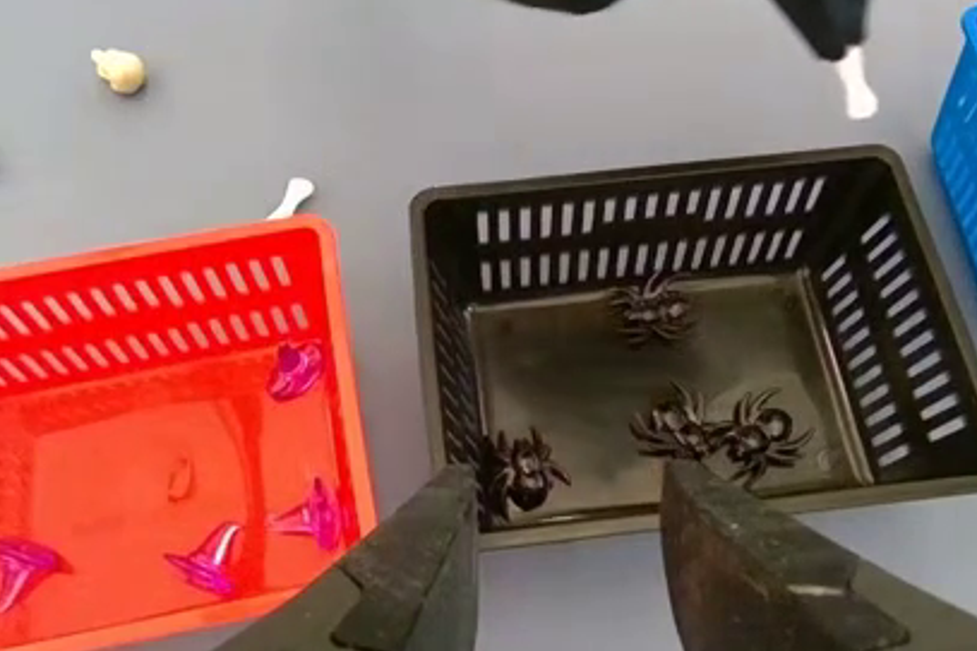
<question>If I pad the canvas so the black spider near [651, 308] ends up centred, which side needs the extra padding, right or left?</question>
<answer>right</answer>
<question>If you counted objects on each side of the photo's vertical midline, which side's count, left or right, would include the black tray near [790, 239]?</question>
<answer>right</answer>
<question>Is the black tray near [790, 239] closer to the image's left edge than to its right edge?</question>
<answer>no</answer>
